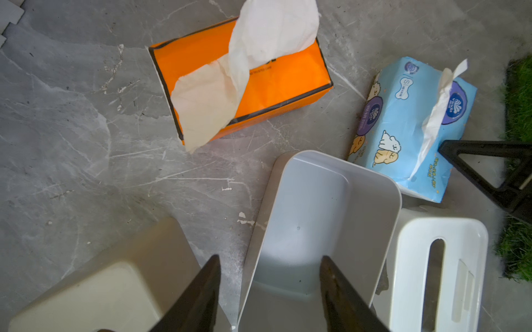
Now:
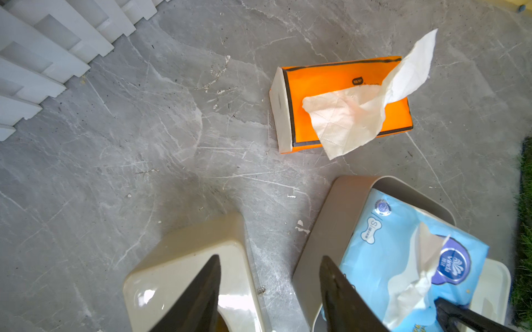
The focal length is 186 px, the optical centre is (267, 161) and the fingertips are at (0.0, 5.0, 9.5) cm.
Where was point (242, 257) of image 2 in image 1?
[134, 278]
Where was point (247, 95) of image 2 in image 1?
[153, 86]
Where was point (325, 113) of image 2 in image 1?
[192, 94]
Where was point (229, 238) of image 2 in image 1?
[117, 260]
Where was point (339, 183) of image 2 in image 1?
[277, 164]
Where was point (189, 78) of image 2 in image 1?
[82, 82]
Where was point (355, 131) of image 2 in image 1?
[226, 109]
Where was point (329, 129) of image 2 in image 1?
[197, 113]
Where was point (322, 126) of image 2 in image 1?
[188, 110]
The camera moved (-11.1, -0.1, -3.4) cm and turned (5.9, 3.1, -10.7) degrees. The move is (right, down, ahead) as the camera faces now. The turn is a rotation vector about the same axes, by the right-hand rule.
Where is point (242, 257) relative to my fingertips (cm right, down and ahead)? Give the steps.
In image 1: (134, 278)
Lens distortion: small
With the camera's turn undone = (134, 278) rotated by (-5.9, -3.1, 10.7) degrees = (84, 281)
Shift in x = 84 - 242 = -158 px
Pixels from centre = 84 - 267 = -183 px
Depth = (focal length × move right - pixels from centre × move ahead) / shift = (186 × (-11.1) - (-183) × (-3.4)) / (-158) = (-2064.6 - 622.2) / (-158) = -2686.8 / (-158) = 17.0 cm
Right of the camera ≈ -2.3 cm
Down from the camera ≈ 8.2 cm
From the fingertips = (right, down, depth) - fingertips = (-2.3, 8.2, 17.0) - (0.0, 5.0, 9.5) = (-2.3, 3.2, 7.5) cm
Between the fingers? no
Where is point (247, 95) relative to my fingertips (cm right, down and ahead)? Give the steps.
In image 1: (153, 86)
Lens distortion: small
With the camera's turn undone = (153, 86) rotated by (-5.9, -3.1, 10.7) degrees = (158, 85)
Shift in x = 158 - 247 = -89 px
Pixels from centre = 158 - 267 = -109 px
Depth = (focal length × move right - pixels from centre × move ahead) / shift = (186 × (-11.1) - (-109) × (-3.4)) / (-89) = (-2064.6 - 370.6) / (-89) = -2435.2 / (-89) = 27.4 cm
Right of the camera ≈ -2.9 cm
Down from the camera ≈ -9.2 cm
From the fingertips = (right, down, depth) - fingertips = (-2.9, -9.2, 27.4) - (0.0, 5.0, 9.5) = (-2.9, -14.2, 17.9) cm
Between the fingers? no
